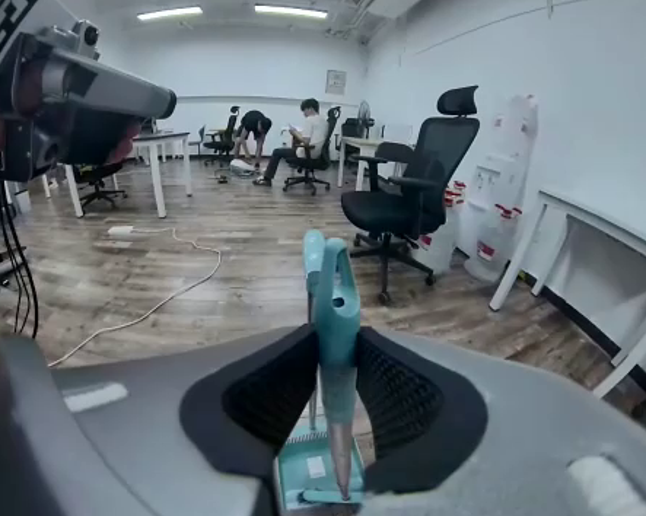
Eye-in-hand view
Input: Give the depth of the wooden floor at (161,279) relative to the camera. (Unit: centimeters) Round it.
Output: About 116 cm.
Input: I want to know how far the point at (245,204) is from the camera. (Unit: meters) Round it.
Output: The camera is 2.23 m from the point at (245,204).
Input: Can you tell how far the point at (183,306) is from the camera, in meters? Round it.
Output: The point at (183,306) sits about 1.03 m away.
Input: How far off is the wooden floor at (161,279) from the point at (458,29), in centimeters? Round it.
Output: My estimate is 343 cm.
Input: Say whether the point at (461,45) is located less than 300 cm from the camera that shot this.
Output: Yes
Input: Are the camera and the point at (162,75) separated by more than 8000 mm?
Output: No
